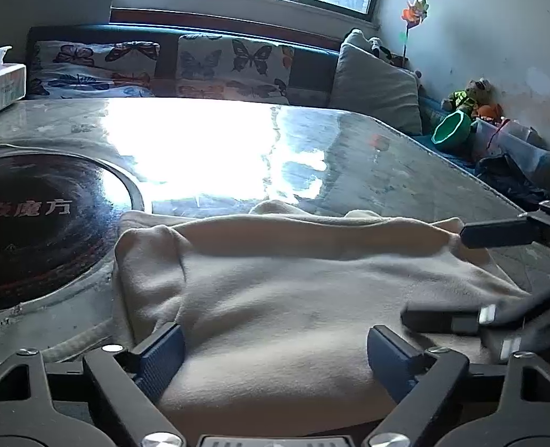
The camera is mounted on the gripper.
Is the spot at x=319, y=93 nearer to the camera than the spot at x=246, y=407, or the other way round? spot at x=246, y=407
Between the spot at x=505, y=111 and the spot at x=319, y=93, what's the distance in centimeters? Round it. 112
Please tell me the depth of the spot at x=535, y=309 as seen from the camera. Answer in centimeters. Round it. 14
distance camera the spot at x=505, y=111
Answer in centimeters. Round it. 195
